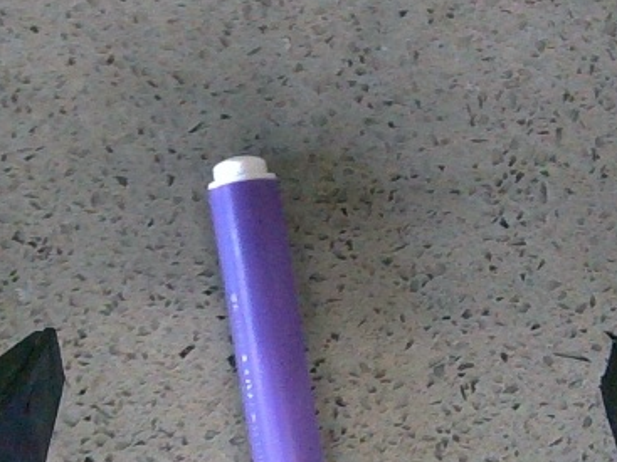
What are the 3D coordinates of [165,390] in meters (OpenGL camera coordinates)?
(-0.033, -0.036, -0.152)

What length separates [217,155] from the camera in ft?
0.513

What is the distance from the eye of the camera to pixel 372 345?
6.16 inches

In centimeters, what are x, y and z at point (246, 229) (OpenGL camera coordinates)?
(-1.3, 0.0, -14.4)

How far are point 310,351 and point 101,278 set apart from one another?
5.1 cm

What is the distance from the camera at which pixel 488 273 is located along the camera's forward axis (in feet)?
0.524

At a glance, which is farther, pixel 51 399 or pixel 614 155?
pixel 614 155

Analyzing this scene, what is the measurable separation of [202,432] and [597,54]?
0.130 metres

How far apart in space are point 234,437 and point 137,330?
3.3cm

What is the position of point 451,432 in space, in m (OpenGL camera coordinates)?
(0.032, -0.046, -0.156)

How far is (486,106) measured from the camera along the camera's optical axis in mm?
162

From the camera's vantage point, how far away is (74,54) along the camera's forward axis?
0.155m

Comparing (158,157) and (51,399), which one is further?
(158,157)

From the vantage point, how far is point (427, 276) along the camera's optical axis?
15.8 cm

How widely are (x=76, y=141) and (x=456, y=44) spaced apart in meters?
0.093

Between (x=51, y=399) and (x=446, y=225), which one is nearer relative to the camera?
(x=51, y=399)

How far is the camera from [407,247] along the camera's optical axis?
0.520ft

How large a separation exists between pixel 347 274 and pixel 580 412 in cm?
6.3

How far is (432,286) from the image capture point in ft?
0.520

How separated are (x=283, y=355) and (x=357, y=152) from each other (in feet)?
0.165

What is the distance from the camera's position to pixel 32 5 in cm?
15.5
